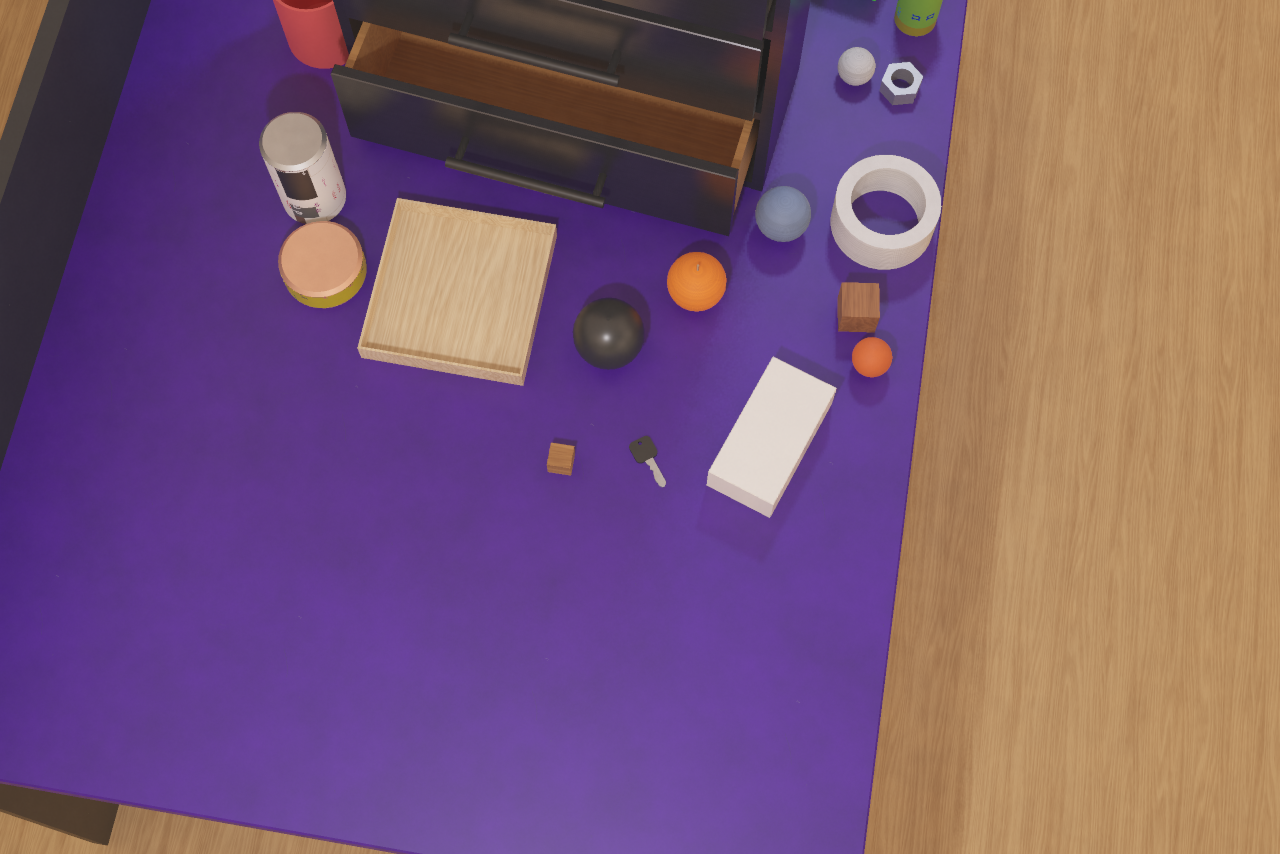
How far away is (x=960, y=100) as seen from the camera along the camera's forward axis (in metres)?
2.48

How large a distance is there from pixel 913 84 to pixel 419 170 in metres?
0.53

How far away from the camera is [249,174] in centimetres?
173.0

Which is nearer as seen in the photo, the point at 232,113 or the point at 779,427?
the point at 779,427

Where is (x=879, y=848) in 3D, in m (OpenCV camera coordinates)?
(0.306, 0.538, 2.104)

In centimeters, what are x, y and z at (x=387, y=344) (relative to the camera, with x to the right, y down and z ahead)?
(-25.4, -8.3, 166.0)

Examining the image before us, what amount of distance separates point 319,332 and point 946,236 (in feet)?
3.54

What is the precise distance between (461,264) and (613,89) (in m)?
0.25

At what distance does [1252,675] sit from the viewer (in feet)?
7.16

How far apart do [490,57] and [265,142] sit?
11.17 inches

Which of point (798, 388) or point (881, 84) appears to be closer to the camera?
point (798, 388)

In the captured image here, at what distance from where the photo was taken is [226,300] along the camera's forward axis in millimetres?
1680

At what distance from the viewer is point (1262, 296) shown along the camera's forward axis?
7.775 feet

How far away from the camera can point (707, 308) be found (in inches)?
65.09

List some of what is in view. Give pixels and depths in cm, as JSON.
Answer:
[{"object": "block", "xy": [561, 459], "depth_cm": 159.7}]

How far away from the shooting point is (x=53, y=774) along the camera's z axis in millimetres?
1516

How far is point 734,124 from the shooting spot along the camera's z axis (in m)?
1.73

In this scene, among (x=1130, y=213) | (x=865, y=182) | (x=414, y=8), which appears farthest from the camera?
(x=1130, y=213)
